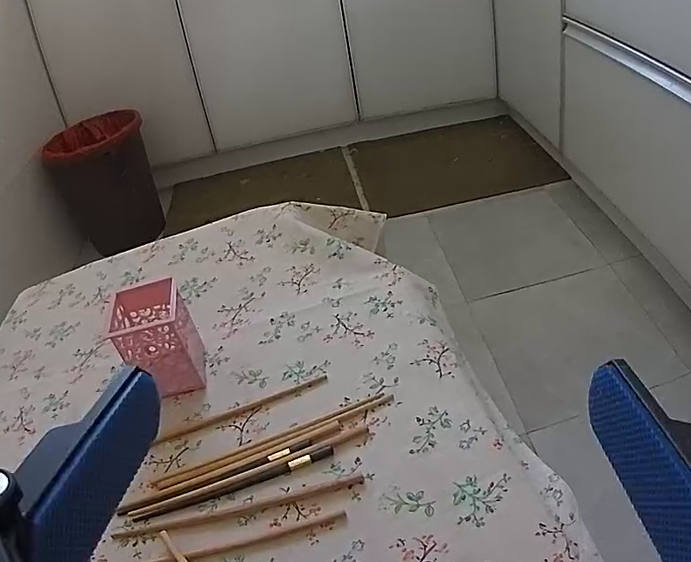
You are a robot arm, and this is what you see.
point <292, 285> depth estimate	26.0 inches
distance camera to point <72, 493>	3.1 inches
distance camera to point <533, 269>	38.9 inches
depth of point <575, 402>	29.4 inches
